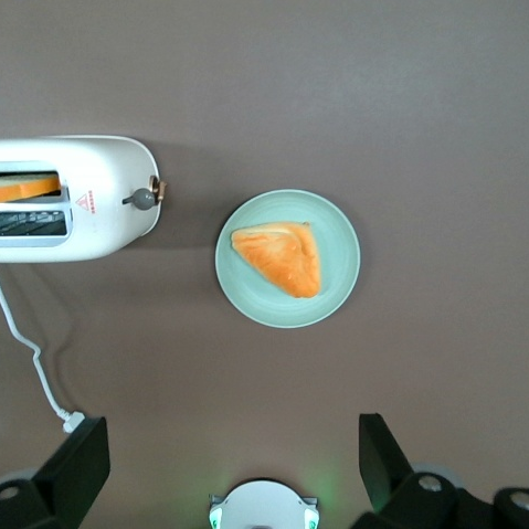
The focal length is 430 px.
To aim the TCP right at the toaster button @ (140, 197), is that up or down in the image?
Up.
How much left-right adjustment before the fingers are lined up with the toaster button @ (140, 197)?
12.5 cm to the left.
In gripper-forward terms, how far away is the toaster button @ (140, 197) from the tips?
About 31.6 cm.
